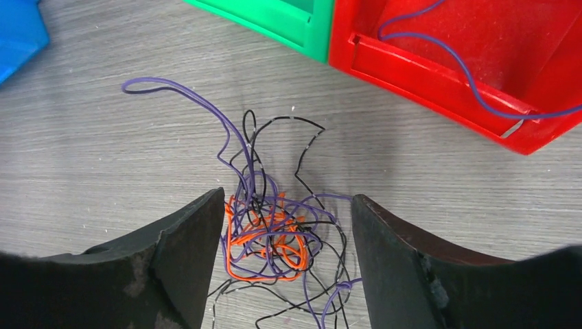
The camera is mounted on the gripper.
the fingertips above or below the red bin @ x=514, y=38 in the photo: below
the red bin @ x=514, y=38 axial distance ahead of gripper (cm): 8.3
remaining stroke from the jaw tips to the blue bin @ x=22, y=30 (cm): 19.6
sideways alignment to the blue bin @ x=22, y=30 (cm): left by 25.6
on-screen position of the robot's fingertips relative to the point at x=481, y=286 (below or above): above
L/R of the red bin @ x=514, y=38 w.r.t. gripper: right
